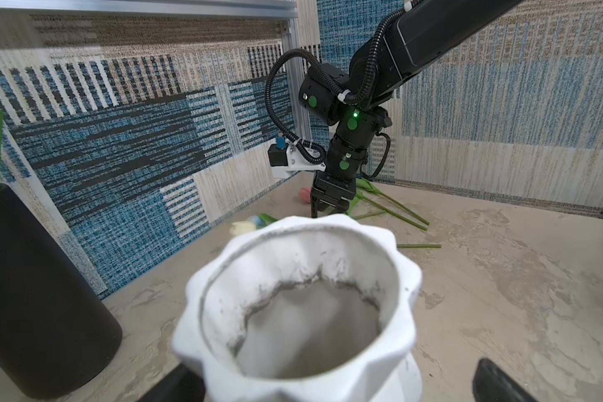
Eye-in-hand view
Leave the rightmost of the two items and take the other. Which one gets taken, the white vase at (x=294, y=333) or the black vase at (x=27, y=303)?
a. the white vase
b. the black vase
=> b
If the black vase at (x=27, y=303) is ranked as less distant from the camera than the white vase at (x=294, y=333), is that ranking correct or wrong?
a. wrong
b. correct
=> a
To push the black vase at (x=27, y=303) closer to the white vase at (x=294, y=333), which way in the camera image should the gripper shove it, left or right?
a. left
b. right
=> b
